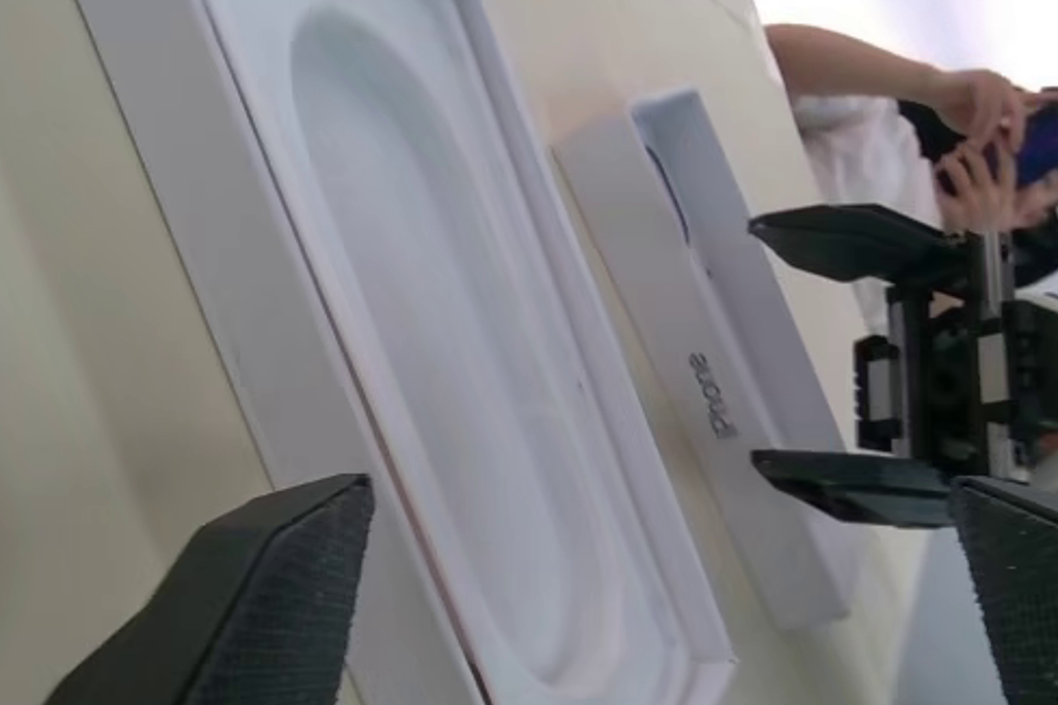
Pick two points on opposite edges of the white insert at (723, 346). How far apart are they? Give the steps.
Actual size ~ 19.0 cm
Edge pixels: (622, 113), (840, 615)
Size in the image = sqrt((840 - 622)**2 + (615 - 113)**2) = 547 px
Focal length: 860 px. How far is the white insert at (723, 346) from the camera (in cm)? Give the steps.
Distance from the camera = focal length * actual size / size in the image = 860 * 19.0 / 547 = 29.9 cm
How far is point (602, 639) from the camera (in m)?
0.20
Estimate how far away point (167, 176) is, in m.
0.13
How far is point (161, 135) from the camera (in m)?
0.13
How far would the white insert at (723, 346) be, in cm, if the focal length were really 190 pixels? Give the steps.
Distance from the camera = focal length * actual size / size in the image = 190 * 19.0 / 547 = 6.6 cm
